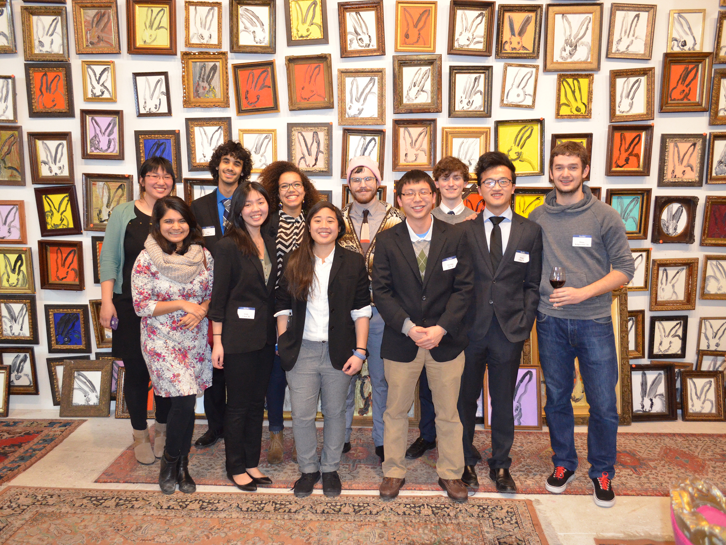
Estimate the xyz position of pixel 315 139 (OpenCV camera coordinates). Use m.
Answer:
(-0.43, -1.19, 4.13)

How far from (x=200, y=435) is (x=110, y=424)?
2.98 feet

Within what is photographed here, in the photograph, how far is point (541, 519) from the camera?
2.77 meters

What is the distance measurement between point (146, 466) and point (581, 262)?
3.31 meters

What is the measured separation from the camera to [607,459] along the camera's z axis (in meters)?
2.96

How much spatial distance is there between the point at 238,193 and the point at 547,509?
2.70m

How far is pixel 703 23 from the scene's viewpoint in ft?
13.3

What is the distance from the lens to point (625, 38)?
4.04 meters

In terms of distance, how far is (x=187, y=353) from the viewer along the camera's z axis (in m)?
2.87

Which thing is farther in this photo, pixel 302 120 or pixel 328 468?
pixel 302 120

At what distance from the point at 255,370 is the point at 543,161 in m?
3.07

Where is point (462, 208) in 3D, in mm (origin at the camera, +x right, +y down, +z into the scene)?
(700, -450, 3277)

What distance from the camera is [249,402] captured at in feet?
9.45

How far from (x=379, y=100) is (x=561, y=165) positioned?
5.94 ft

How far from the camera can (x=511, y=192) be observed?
2904 mm

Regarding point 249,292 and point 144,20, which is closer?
point 249,292

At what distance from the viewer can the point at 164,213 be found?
2807 millimetres

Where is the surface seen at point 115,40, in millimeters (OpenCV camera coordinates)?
(-2195, -2053, 4002)

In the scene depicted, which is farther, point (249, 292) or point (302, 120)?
point (302, 120)

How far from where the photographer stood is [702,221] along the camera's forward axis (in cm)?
425

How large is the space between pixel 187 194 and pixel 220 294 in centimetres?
180
